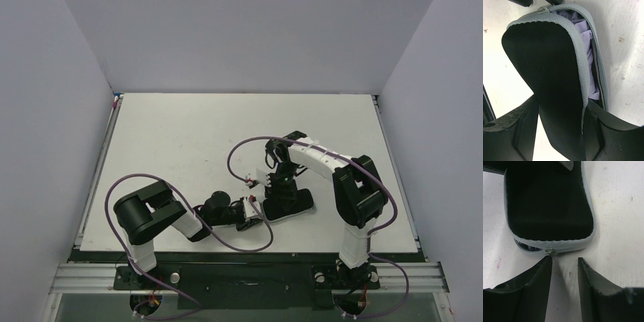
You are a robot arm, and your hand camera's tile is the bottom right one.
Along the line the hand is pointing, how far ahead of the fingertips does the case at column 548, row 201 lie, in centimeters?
2.0 centimeters
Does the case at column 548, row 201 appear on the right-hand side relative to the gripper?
no
